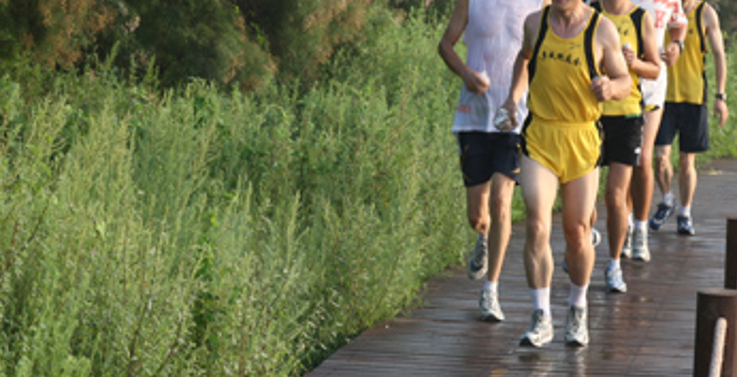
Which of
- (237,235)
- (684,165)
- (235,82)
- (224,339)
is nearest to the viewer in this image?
(224,339)

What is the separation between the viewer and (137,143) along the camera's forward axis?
860 inches

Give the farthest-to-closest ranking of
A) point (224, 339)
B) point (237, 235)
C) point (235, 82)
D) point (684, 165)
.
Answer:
point (235, 82) > point (684, 165) > point (237, 235) > point (224, 339)

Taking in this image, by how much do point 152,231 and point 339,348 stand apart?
1.72 m

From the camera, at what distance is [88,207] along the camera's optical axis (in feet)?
49.1

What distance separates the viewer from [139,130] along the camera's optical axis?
21998 millimetres

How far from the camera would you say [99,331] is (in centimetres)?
1299

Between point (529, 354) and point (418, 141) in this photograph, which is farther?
point (418, 141)

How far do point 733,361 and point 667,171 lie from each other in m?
11.0

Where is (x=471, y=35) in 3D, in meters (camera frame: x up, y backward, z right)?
(0.81, -15.85, 0.54)

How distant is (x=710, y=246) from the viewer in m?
22.2

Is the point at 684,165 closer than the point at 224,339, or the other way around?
the point at 224,339

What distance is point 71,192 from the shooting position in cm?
1588

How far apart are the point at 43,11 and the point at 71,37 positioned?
1.44m

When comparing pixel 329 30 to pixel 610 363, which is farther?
pixel 329 30

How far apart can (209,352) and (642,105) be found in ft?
14.9

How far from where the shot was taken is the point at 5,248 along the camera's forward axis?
45.4 feet

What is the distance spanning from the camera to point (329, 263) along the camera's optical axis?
56.7 ft

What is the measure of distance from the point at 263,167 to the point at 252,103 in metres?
3.93

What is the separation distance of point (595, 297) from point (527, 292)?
1.97ft

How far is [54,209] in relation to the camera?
47.7ft

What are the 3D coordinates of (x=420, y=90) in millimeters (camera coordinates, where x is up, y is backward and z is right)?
(985, -30320, 525)

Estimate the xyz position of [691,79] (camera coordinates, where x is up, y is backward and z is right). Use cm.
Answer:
(74, -2064, 221)
